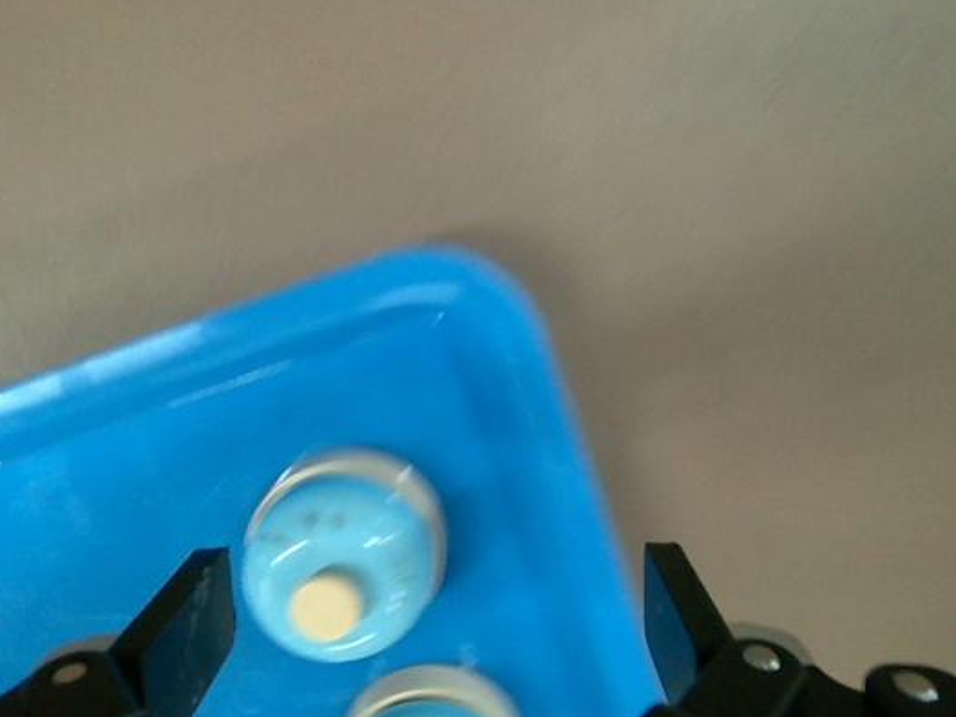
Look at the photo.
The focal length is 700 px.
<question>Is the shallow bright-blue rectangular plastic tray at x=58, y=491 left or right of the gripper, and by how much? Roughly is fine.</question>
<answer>13 centimeters left</answer>
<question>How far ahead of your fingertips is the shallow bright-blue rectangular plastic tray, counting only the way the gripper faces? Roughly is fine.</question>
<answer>7 centimeters</answer>
